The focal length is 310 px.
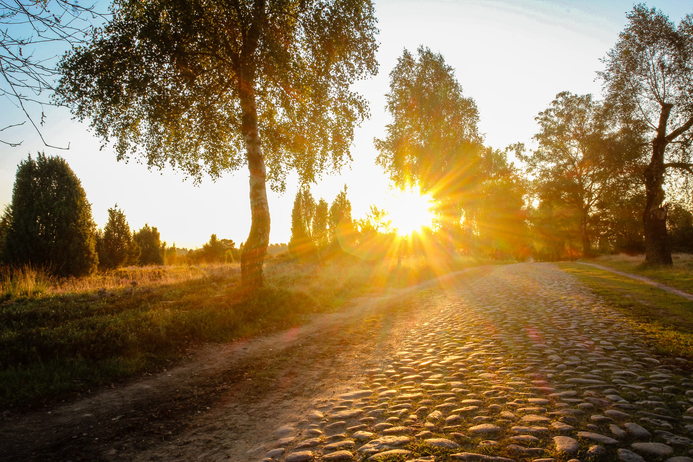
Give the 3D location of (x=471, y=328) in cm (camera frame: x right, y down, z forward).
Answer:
(289, 225, 717)

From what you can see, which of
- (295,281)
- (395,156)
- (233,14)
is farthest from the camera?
(395,156)

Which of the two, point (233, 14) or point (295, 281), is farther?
point (295, 281)

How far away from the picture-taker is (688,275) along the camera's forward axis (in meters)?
12.0

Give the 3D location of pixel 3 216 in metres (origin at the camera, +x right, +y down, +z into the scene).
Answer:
(-18.90, -0.81, 17.06)

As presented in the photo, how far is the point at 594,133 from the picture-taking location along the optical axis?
2009 cm

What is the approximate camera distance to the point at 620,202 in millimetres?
18312

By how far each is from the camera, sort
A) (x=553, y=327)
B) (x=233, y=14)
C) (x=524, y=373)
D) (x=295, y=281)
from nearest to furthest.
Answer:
1. (x=524, y=373)
2. (x=553, y=327)
3. (x=233, y=14)
4. (x=295, y=281)

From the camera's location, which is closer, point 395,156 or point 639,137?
point 639,137

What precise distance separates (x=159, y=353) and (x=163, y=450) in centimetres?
341

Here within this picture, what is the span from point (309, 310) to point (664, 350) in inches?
348

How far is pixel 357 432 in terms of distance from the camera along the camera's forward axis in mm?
2953

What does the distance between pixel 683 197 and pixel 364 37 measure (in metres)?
19.0

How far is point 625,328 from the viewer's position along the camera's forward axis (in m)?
6.00

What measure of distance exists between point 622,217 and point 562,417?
115 feet

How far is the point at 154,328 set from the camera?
6.38m

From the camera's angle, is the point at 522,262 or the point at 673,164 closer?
the point at 673,164

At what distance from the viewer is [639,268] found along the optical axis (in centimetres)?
1628

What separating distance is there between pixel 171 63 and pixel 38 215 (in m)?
14.2

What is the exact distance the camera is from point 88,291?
37.7 ft

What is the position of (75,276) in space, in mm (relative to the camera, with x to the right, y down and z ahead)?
(-15234, 2562, 17422)

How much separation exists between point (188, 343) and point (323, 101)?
9195 mm

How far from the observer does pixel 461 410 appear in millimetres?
3199
